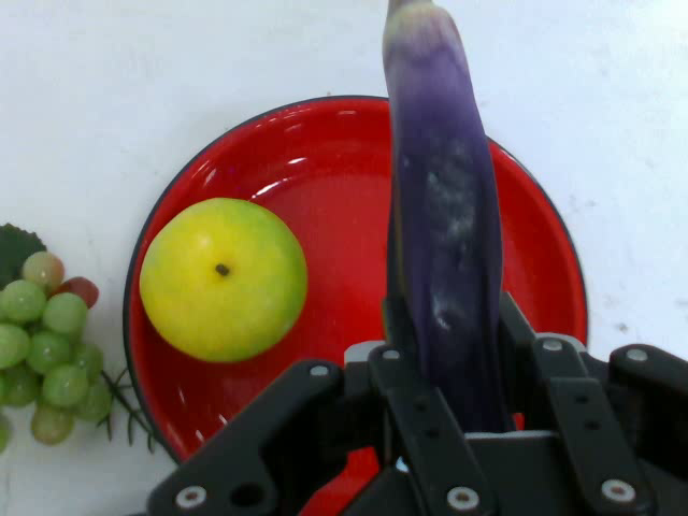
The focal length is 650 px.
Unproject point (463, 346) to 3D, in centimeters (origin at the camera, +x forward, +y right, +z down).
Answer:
(16.1, 3.0, 2.2)

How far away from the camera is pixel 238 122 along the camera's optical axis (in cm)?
40.6

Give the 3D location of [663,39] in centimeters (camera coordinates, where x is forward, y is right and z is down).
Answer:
(43.9, 21.3, -14.6)

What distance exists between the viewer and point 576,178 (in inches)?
15.89

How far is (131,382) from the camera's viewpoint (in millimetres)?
323

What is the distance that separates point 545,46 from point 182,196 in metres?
0.258

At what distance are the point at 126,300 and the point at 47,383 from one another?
0.052 meters

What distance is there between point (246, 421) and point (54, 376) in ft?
0.739

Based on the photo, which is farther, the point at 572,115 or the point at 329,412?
the point at 572,115

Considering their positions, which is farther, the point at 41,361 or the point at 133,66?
the point at 133,66

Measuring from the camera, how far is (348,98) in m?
0.373

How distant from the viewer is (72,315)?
323 mm

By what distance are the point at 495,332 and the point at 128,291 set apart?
0.223m

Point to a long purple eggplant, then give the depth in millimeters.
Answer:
[443, 205], 167 millimeters

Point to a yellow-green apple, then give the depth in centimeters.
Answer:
(223, 277), 30.6 centimeters

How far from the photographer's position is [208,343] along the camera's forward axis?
0.305 meters

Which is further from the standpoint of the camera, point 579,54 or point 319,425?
point 579,54

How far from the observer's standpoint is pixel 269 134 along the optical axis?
0.368 meters

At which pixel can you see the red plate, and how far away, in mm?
[324,161], 388 mm

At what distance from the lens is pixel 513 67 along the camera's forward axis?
0.427m
